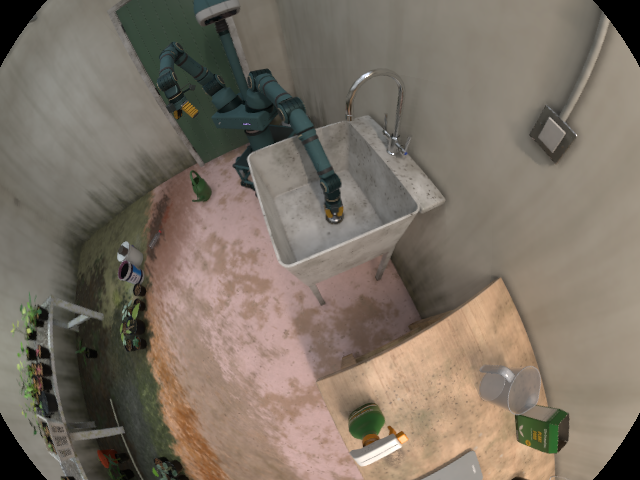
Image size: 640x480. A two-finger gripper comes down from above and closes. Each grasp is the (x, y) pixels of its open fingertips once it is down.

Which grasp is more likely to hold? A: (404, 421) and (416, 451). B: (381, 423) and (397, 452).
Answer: B

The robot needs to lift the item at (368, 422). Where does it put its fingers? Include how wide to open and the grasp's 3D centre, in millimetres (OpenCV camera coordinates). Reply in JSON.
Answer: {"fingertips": [[350, 439], [367, 467]], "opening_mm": 72, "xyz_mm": [65, 356, 236]}

